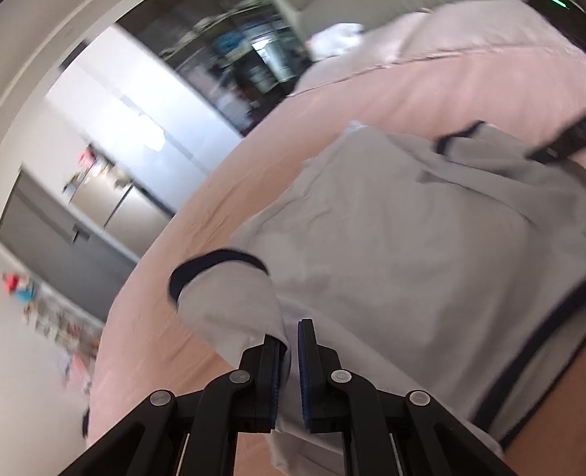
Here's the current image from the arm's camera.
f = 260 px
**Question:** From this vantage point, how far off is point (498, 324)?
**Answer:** About 5 inches.

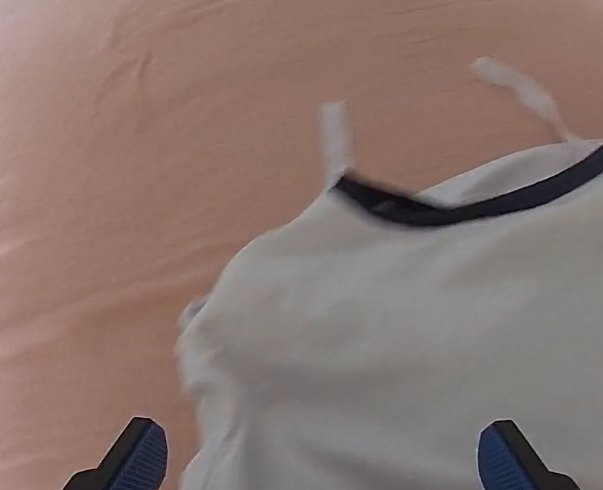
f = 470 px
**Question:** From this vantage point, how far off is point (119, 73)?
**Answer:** About 14 inches.

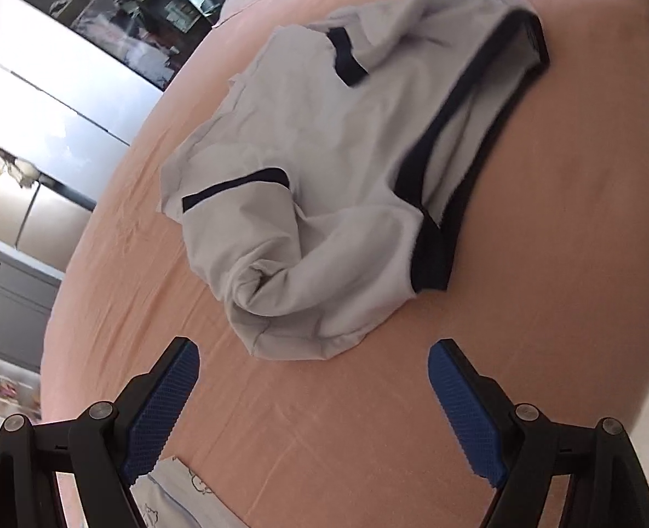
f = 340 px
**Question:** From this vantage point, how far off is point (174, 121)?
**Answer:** About 28 inches.

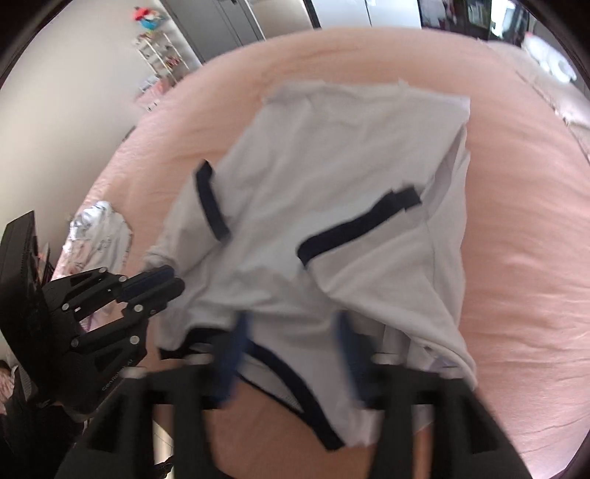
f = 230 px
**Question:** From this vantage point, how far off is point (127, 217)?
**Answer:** About 14 inches.

